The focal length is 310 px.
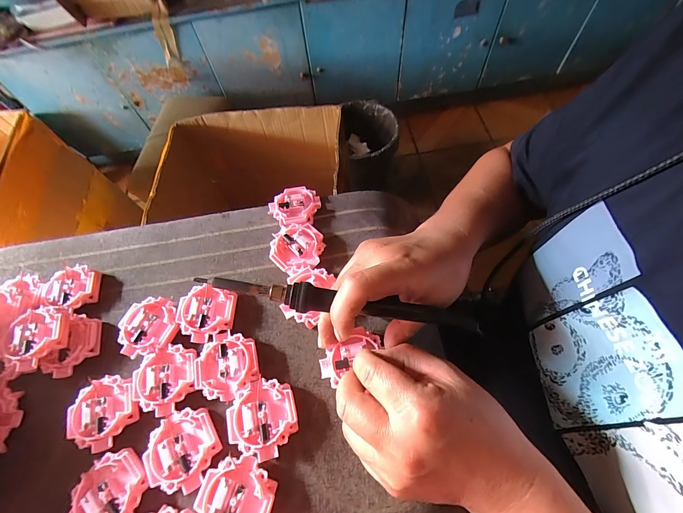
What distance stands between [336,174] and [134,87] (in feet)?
3.147

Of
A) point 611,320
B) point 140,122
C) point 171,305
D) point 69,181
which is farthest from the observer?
point 140,122

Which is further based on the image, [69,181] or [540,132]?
[69,181]

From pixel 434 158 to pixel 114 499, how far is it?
1309 mm

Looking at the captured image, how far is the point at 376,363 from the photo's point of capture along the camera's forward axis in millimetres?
204

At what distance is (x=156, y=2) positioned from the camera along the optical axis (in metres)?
0.855

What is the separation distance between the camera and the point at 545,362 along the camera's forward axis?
0.865 feet

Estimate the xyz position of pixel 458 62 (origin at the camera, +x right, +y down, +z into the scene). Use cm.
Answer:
(46.5, -76.9, 121.8)

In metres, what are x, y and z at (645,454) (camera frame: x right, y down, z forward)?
(0.190, 0.124, 0.191)

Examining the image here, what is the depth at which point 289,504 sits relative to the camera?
0.724ft

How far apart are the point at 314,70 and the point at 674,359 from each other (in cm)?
130.5

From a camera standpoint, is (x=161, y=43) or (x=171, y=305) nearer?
(x=171, y=305)

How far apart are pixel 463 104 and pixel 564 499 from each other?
1.472 metres

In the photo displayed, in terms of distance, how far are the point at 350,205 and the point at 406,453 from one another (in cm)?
23.3

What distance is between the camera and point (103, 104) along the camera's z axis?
1101 millimetres

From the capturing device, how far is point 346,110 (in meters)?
1.013

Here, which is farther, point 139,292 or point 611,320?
point 139,292

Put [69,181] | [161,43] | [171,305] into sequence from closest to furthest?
[171,305] → [69,181] → [161,43]

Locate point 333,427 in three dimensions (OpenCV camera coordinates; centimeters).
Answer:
(-0.6, 13.4, 24.0)

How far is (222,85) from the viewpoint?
3.577 feet

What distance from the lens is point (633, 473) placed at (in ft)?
0.655

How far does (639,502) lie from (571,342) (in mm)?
101

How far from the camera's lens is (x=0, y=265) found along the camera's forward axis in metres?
0.343
